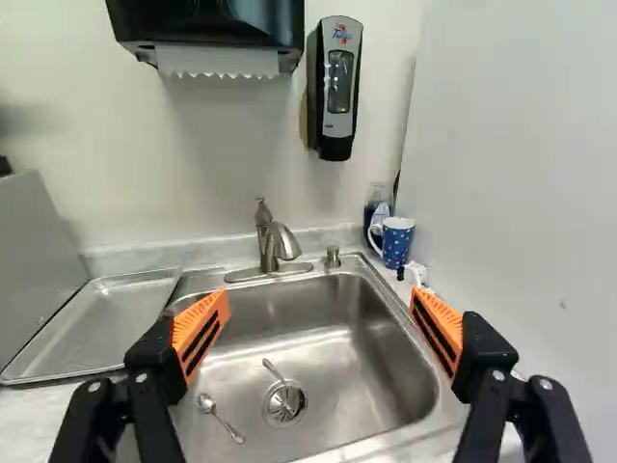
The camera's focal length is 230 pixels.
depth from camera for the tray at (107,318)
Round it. 21 inches
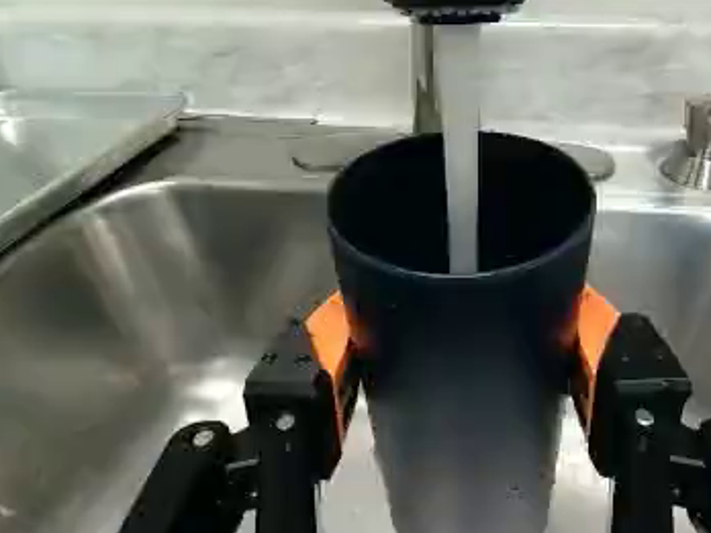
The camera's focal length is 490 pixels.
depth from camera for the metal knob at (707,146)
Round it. 12 inches
